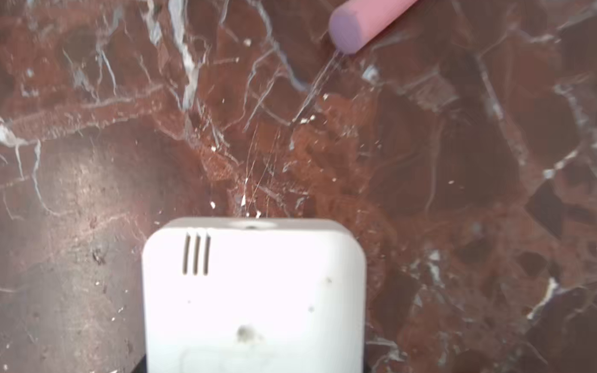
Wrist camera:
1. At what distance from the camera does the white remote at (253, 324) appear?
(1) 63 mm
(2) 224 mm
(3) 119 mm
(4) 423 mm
(1)
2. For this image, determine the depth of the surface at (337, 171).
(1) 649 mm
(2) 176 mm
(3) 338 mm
(2)
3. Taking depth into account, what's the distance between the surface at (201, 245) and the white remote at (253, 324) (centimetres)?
2.0 cm.
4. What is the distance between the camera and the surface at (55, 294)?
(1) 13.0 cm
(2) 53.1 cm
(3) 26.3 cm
(1)
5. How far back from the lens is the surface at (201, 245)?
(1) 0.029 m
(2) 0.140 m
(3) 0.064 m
(3)
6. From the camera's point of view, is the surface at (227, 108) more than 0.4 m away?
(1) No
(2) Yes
(1)
